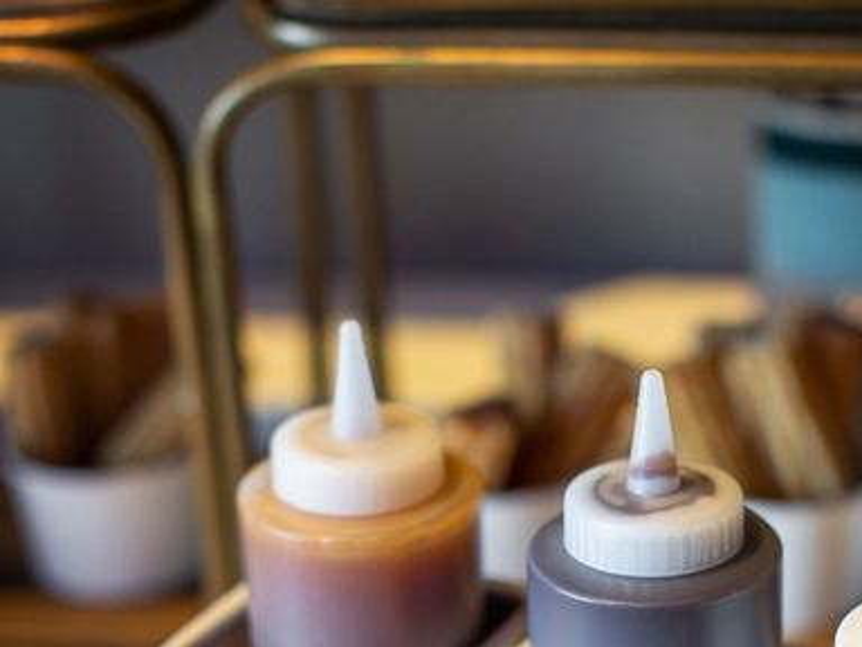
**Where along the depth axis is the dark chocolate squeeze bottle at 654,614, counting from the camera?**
Around 0.810 m.

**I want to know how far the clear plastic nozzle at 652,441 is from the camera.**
Around 0.824 m.

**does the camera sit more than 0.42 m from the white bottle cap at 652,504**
Yes.

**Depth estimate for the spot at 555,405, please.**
Around 1.085 m.

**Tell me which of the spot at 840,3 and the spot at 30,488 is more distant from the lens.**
The spot at 30,488.

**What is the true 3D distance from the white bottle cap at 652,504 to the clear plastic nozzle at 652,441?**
Around 0.016 m.

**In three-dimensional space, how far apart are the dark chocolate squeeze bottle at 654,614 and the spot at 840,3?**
Around 0.210 m.

